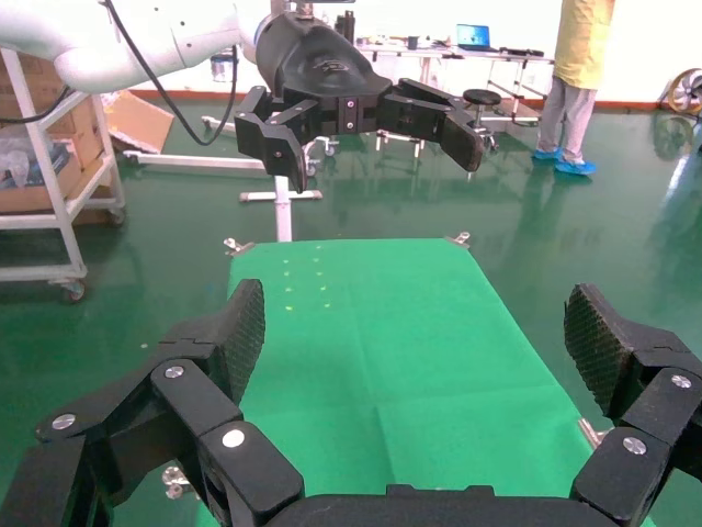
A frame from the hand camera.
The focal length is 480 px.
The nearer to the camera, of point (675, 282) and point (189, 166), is point (675, 282).
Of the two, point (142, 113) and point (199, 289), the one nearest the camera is point (199, 289).
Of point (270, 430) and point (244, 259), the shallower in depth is point (270, 430).
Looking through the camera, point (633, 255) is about 8.4 ft away.
